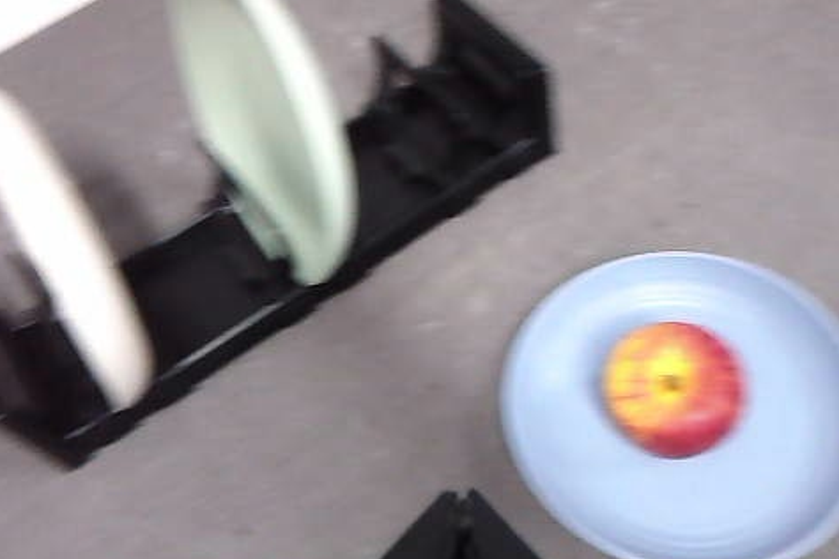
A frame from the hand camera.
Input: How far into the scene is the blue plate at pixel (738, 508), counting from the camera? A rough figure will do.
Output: 44 cm.
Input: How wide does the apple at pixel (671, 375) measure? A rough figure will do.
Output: 7 cm.
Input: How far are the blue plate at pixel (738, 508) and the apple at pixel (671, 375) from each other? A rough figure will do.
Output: 8 cm.
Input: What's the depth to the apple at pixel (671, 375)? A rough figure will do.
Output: 42 cm.
